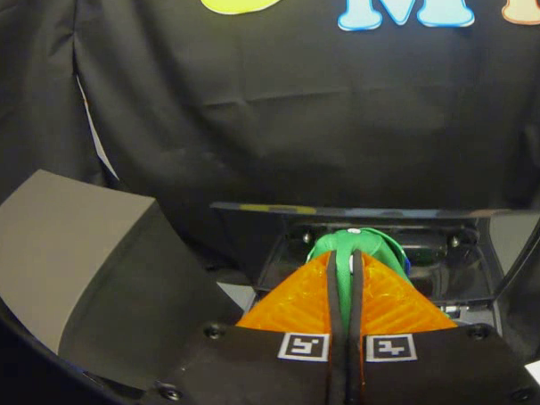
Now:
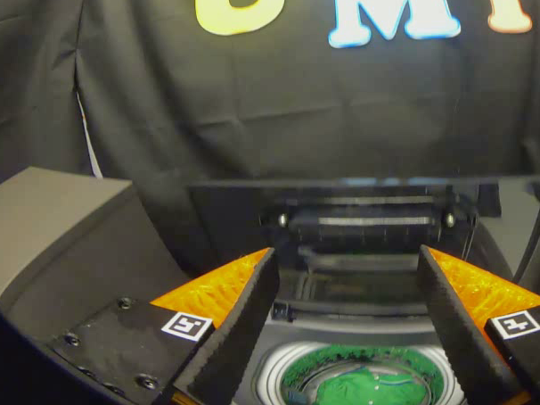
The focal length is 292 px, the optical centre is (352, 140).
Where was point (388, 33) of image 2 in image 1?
[400, 19]
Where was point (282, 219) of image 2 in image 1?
[305, 236]
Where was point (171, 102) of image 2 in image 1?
[175, 83]
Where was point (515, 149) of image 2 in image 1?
[515, 141]
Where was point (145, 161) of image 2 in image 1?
[150, 141]
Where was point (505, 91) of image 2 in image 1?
[512, 83]
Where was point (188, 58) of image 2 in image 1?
[191, 38]
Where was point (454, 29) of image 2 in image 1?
[467, 19]
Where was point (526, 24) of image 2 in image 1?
[539, 17]
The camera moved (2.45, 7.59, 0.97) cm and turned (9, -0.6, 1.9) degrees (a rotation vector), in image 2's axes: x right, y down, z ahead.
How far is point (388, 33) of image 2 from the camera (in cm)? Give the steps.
In image 1: (400, 19)
Lens distortion: too large to triangulate
Estimated depth ≈ 72.3 cm
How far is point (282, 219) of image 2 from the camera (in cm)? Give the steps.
In image 1: (305, 236)
Lens distortion: too large to triangulate
Estimated depth ≈ 26.3 cm
